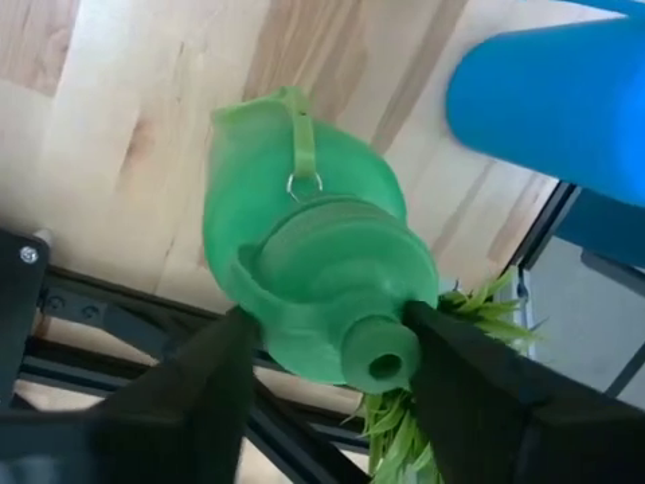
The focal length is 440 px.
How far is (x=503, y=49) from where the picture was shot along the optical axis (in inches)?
9.48

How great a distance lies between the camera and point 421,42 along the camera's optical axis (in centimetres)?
26.4

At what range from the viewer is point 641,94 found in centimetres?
15.7

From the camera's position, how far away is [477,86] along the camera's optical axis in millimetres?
251

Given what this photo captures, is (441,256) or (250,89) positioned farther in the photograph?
(441,256)

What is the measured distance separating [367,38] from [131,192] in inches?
6.65

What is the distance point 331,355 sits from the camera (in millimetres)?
96

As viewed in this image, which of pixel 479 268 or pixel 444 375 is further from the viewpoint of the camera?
pixel 479 268

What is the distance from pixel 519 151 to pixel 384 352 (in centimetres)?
18.2

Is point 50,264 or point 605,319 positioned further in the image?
point 605,319

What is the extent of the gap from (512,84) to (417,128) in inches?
2.82

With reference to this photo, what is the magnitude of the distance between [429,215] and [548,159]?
108mm

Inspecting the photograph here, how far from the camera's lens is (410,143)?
288mm

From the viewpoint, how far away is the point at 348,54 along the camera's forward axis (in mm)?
258

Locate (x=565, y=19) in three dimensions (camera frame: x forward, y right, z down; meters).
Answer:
(0.279, 0.150, -0.138)

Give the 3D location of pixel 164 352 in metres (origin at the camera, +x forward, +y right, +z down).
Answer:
(0.257, -0.096, 0.067)

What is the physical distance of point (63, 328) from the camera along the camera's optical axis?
0.278 metres
